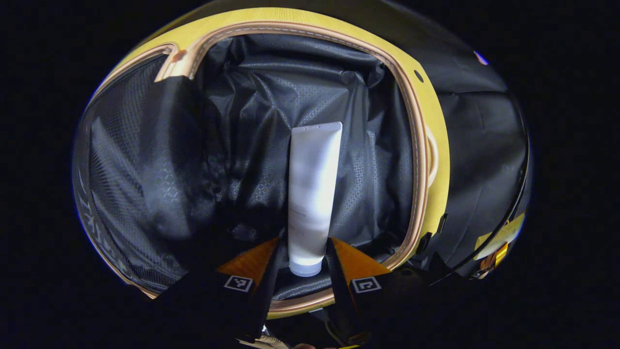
Determine whether the white squeeze tube at <312, 193> is located at a distance greater than 6 inches from the camera. True or false? -> False
Which one is more distant from the lens: the spot at pixel <224, 179> or the spot at pixel <348, 285>? -> The spot at pixel <224, 179>
Estimate the camera's range to the spot at pixel <274, 191>. -> About 5.5 inches
Which sits closer to the camera, the spot at pixel <273, 253> or the spot at pixel <263, 286>, in this frame? -> The spot at pixel <263, 286>
Straight-line distance, the white squeeze tube at <312, 193> to the spot at pixel <294, 123>? -> About 3.1 inches
For the spot at pixel <294, 123> and the spot at pixel <271, 255>, whose distance to the camera is larger? -> The spot at pixel <294, 123>
